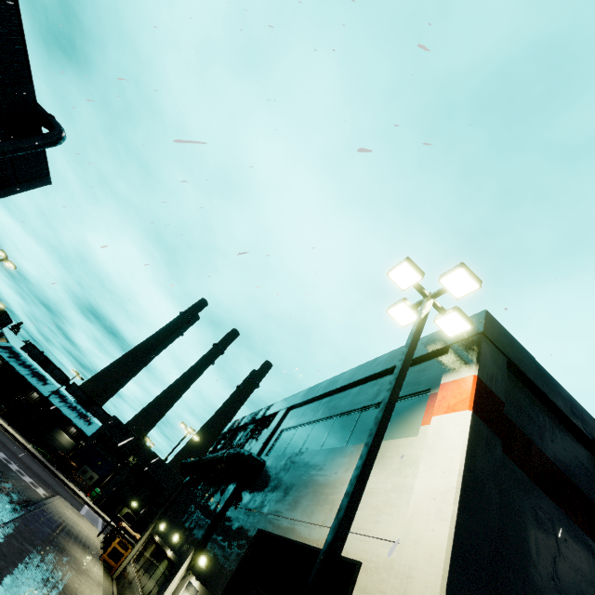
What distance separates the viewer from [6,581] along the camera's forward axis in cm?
805

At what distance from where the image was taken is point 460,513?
479 cm

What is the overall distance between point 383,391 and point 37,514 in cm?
1965

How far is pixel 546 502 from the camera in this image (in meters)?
6.24

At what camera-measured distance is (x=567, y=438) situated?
7.80 m

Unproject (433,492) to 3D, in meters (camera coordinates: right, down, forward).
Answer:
(2.43, 3.47, 5.30)

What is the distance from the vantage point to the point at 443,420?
6.42m

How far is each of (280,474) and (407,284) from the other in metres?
8.47

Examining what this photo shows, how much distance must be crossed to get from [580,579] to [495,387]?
3.63m

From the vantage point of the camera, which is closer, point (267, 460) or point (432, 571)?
point (432, 571)

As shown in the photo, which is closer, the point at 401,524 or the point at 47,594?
the point at 401,524

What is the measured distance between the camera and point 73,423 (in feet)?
169

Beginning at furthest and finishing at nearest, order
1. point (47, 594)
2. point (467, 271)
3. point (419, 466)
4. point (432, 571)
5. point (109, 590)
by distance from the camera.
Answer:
point (109, 590)
point (47, 594)
point (467, 271)
point (419, 466)
point (432, 571)

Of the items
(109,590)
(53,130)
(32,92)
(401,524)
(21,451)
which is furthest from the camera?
(21,451)

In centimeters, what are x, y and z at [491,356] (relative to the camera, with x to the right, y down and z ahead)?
(483, 147, 742)

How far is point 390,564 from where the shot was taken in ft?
16.9

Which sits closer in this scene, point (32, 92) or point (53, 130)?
point (32, 92)

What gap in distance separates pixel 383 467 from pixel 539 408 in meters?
4.50

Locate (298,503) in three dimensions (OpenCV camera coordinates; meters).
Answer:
(0.04, 6.03, 8.71)

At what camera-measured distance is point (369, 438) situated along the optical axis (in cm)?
494

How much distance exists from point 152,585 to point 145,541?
7116 millimetres

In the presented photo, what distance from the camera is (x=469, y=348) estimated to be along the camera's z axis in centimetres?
763

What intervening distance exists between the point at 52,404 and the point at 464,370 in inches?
2611
